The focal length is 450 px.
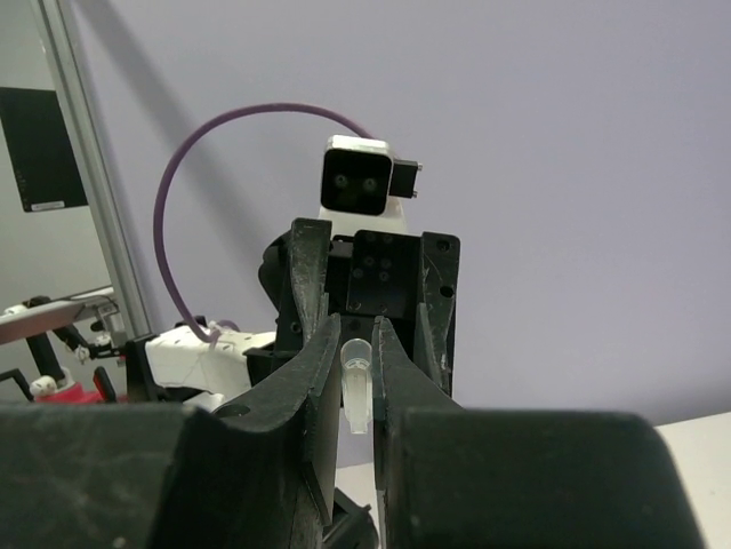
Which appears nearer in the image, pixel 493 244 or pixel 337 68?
pixel 337 68

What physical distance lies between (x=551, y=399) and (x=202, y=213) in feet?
2.107

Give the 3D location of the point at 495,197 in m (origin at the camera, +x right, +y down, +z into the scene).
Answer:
(0.182, -0.113, 0.683)

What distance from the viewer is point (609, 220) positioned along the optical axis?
27.76 inches

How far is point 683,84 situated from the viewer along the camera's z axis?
66.2 cm

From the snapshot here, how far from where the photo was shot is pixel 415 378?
0.093 m

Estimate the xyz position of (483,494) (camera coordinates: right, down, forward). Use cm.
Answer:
(0.7, 1.5, 3.0)

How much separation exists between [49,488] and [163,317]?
74.4 centimetres

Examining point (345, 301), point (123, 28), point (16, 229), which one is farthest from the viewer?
point (16, 229)

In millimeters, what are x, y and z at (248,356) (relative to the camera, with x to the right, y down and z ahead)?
(-108, 72, 381)

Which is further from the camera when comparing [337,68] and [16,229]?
[16,229]

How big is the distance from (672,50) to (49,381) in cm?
160.9

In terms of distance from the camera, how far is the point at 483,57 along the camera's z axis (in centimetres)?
63.4

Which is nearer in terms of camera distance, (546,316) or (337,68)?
(337,68)

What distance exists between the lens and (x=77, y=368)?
130.1cm

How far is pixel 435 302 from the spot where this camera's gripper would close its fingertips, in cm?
8.7

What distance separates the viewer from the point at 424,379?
9.3 cm

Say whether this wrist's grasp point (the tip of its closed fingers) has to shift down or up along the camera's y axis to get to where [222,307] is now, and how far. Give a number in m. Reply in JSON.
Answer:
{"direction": "down", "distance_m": 0.037}

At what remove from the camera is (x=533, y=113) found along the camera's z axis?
656mm

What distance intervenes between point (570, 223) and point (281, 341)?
59.1 cm

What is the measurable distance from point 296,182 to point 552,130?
15.29 inches

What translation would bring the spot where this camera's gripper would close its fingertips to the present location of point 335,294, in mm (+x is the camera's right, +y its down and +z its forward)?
(-18, -6, 113)

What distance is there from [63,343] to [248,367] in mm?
1165

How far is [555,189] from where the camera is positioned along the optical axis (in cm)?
68.7

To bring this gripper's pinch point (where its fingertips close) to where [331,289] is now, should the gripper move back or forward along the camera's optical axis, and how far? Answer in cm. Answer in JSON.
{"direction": "forward", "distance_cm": 11.4}

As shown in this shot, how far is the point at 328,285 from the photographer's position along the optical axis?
263 mm

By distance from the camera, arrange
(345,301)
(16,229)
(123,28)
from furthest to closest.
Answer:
1. (16,229)
2. (123,28)
3. (345,301)
